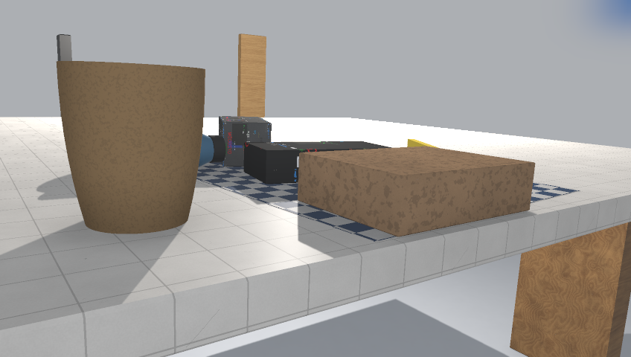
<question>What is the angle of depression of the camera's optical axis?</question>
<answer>10 deg</answer>
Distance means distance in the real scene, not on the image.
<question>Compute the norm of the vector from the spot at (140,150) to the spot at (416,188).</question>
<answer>17.0 cm</answer>
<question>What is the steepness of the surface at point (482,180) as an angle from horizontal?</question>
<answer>90 deg</answer>
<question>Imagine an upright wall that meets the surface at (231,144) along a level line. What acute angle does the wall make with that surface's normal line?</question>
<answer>90 deg</answer>
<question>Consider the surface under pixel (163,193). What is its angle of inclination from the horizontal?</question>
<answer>80 deg</answer>
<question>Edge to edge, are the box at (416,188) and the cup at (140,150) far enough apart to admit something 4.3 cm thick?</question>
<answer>yes</answer>
